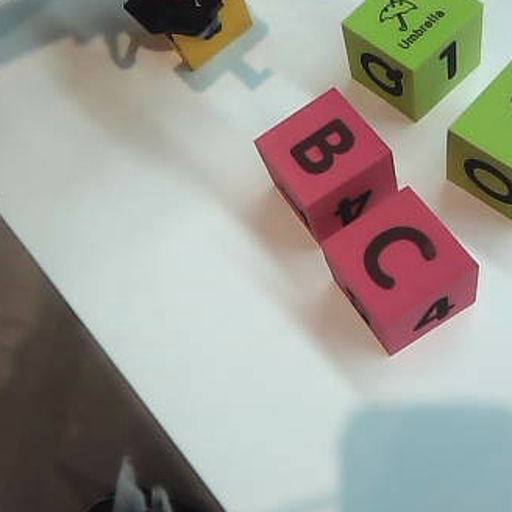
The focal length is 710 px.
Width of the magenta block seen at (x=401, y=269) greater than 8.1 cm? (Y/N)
N
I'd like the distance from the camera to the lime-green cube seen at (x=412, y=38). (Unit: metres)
0.367 m from the camera.
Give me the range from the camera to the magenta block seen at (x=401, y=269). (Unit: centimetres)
Its depth is about 32.0 cm.
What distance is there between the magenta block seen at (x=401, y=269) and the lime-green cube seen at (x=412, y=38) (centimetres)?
Close to 12.7 cm.
